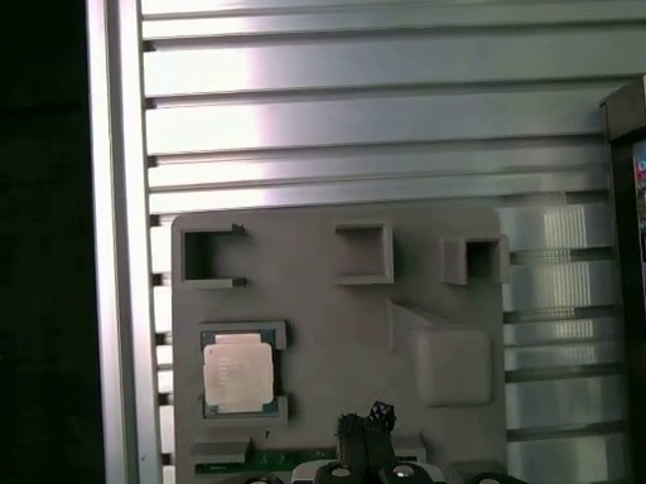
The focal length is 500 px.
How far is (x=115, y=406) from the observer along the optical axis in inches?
13.14

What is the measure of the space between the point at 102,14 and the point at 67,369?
1037 mm

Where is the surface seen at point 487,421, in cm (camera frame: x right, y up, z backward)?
(11.0, -12.0, -33.0)

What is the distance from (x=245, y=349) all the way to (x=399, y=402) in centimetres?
10.7

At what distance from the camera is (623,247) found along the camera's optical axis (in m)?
0.321

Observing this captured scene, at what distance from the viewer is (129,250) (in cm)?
33.9

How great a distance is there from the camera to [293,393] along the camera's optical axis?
329mm

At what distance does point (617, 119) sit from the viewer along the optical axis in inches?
12.29

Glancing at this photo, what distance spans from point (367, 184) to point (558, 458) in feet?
0.745

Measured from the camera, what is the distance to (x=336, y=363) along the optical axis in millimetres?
329

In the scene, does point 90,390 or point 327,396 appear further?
point 90,390

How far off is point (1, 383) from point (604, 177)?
51.42 inches

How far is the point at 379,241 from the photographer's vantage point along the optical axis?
31.0 centimetres

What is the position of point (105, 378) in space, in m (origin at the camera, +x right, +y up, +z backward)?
(-0.145, -0.091, -0.334)

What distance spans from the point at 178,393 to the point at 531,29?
34.5cm

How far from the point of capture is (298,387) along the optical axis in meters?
0.329

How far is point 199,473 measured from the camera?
30.2cm

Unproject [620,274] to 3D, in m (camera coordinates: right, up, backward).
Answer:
(0.194, -0.021, -0.321)

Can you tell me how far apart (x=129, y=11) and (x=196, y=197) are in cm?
13.6

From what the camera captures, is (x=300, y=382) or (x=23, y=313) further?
(x=23, y=313)

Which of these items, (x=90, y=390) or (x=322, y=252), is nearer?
(x=322, y=252)
